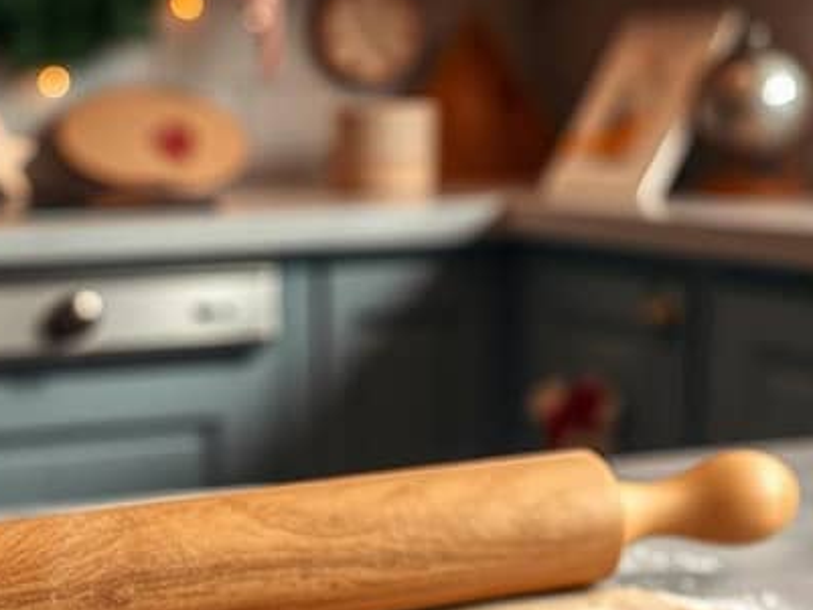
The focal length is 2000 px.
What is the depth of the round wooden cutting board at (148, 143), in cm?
286.5
